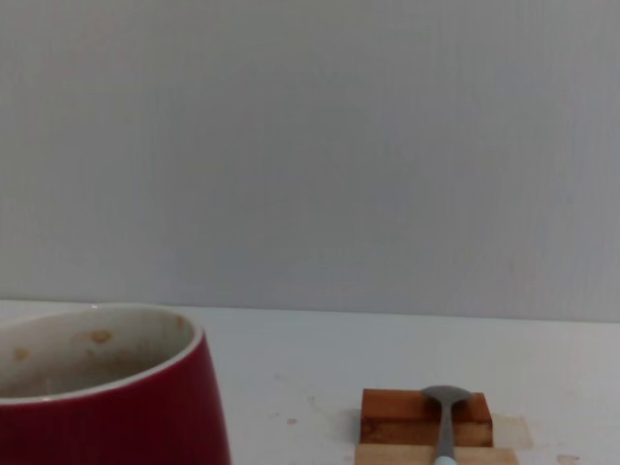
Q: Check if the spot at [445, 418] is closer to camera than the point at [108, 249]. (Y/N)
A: Y
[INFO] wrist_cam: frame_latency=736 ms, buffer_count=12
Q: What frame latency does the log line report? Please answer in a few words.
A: 736 ms
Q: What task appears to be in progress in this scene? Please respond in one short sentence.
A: The task appears to involve handling tableware on a white surface.
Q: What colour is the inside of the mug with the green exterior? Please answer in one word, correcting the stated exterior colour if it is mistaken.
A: Red
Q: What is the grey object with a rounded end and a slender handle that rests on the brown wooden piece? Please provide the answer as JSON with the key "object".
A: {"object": "spoon"}
